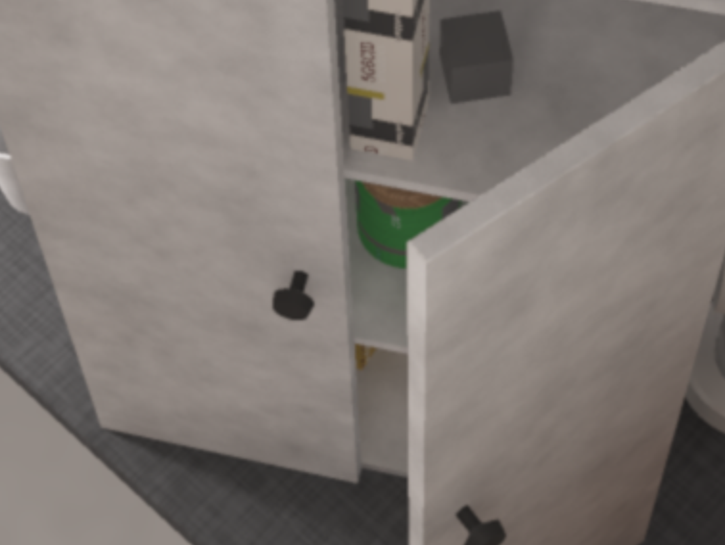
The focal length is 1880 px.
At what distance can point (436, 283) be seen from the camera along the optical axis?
0.864 m

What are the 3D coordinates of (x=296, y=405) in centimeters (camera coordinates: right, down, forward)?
(-4.9, 9.9, 140.4)

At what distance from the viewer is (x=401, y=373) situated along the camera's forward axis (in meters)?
1.544

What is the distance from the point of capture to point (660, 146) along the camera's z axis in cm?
90.8

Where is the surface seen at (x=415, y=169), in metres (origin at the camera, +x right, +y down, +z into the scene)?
(0.032, -0.061, 1.123)

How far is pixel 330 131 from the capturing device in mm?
1063

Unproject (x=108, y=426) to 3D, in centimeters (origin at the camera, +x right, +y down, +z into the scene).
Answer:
(-20.6, 12.5, 152.9)

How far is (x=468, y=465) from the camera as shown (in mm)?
1085

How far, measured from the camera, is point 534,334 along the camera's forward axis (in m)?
0.993

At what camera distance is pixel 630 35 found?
1.167m

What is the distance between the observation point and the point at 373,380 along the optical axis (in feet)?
5.057

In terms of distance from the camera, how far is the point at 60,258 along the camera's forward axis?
1284 millimetres
